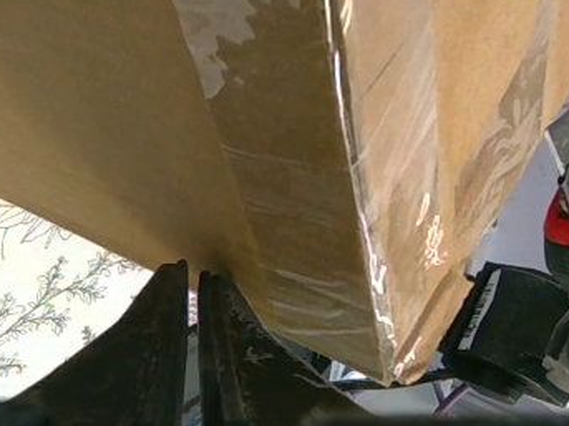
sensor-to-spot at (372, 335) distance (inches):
4.9
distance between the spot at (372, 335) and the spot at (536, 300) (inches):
15.5
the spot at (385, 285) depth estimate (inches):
4.6
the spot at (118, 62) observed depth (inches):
4.2
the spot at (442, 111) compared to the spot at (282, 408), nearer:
spot at (282, 408)
